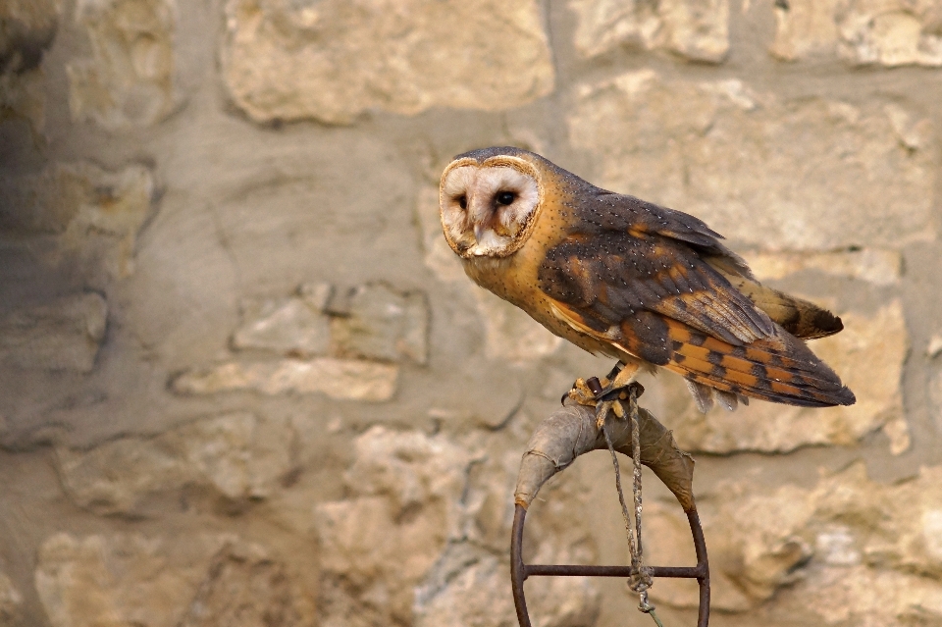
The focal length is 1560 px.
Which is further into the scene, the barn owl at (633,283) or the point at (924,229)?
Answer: The point at (924,229) is farther.
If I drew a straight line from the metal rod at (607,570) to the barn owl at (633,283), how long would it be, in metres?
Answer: 0.238 metres or so.
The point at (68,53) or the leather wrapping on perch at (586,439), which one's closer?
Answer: The leather wrapping on perch at (586,439), by the look of it.
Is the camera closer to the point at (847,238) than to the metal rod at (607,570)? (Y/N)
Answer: N.
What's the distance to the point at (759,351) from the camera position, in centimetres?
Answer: About 116.3 centimetres.
